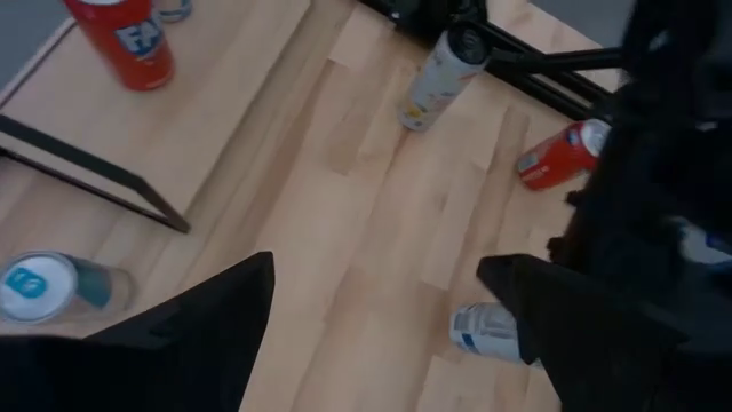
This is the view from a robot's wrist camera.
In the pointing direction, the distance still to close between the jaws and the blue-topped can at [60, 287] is 12.8 centimetres.
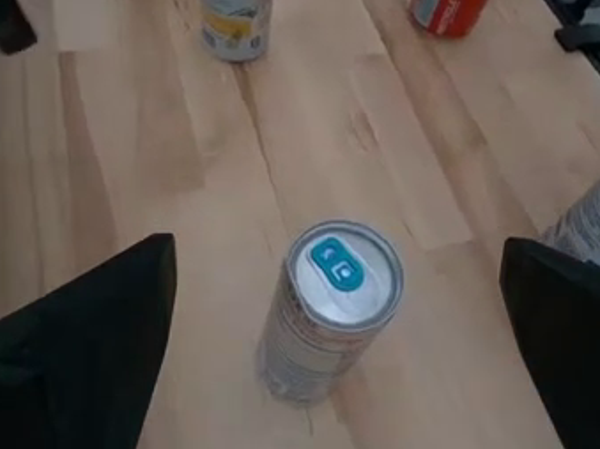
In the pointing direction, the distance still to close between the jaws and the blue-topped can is 11.5 centimetres.
